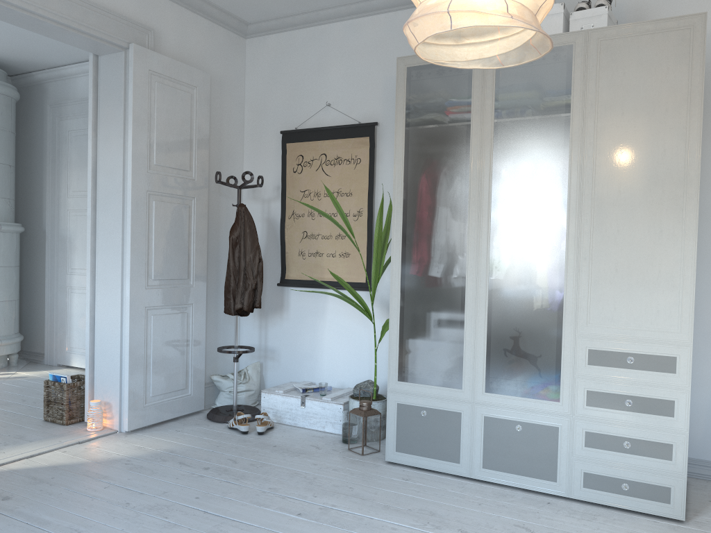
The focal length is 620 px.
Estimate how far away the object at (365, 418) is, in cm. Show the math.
Endpoints: (361, 390), (360, 454)
Real span ≈ 37.1 cm
Apparent span = √((361 − 360)² + (454 − 390)²) = 64 px
Distance from the camera = focal length × real span ÷ apparent span = 620 × 37.1 ÷ 64 = 359.4 cm
